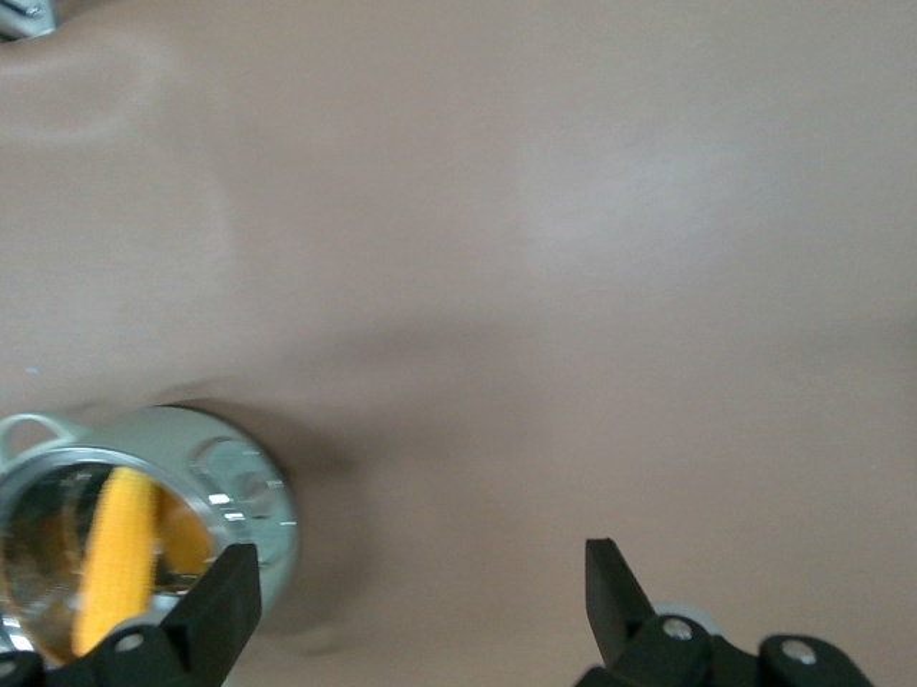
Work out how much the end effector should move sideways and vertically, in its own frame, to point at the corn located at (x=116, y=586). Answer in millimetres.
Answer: left by 268 millimetres, down by 168 millimetres
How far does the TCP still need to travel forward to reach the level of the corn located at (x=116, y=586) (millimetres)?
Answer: 268 millimetres
